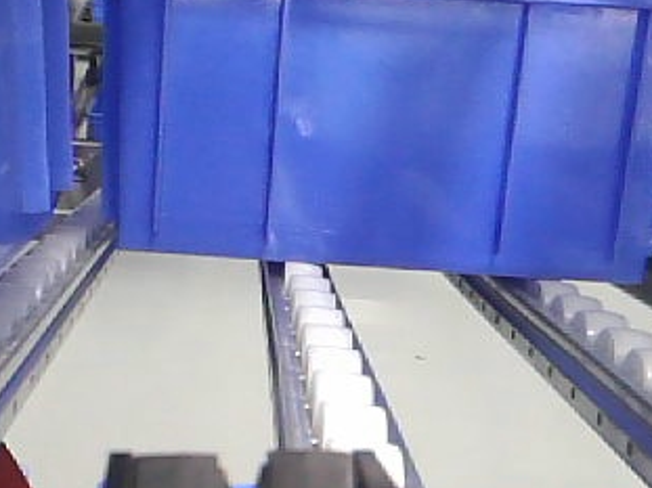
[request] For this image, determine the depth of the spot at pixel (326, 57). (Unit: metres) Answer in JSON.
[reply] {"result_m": 0.598}
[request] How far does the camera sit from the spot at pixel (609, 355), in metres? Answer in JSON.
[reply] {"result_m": 0.493}
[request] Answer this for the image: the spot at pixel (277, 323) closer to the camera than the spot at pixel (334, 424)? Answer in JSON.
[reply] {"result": false}
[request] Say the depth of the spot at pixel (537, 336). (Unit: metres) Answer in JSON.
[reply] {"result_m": 0.536}
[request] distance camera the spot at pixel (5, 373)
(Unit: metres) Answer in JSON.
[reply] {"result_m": 0.449}
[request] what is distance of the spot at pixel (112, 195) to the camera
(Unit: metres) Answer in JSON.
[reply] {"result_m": 0.607}
